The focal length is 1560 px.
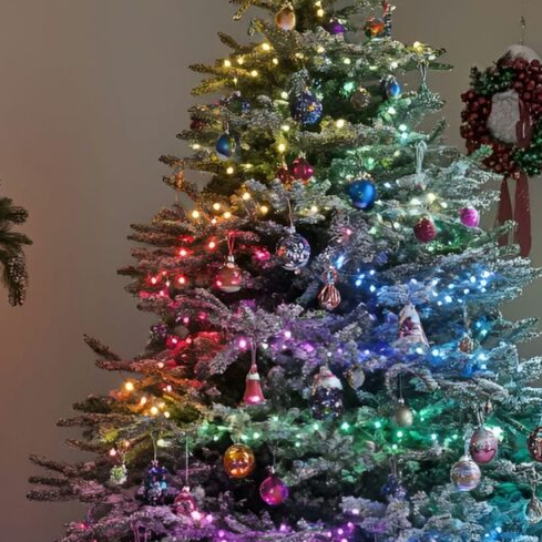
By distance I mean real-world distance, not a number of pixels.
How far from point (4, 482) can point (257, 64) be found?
1505 mm

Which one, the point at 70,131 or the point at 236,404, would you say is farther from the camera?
the point at 70,131

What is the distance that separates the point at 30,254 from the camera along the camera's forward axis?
4.57 metres

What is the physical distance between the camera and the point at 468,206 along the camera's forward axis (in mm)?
3745

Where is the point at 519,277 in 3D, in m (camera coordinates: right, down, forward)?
(0.58, 0.02, 3.65)

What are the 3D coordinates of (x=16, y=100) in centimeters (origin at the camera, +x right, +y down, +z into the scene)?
(-74, -49, 456)

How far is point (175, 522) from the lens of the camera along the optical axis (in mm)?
3518

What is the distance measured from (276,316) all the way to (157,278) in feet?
1.17

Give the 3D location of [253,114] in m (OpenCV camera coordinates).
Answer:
(-0.04, -0.36, 3.65)

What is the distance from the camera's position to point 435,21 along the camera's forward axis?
4.81m

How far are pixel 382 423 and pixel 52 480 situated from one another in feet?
2.81

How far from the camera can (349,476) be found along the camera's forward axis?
3.54 metres

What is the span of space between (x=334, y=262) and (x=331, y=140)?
29 centimetres

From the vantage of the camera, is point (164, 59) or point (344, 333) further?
point (164, 59)

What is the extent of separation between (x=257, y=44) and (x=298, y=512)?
1116mm

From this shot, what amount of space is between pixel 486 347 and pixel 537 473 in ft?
1.21

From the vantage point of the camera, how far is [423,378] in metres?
3.50

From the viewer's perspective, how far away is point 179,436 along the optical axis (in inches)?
139

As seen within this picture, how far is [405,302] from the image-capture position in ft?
11.6

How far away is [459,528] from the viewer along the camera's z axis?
340cm

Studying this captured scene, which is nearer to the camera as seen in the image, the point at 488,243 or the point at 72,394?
the point at 488,243
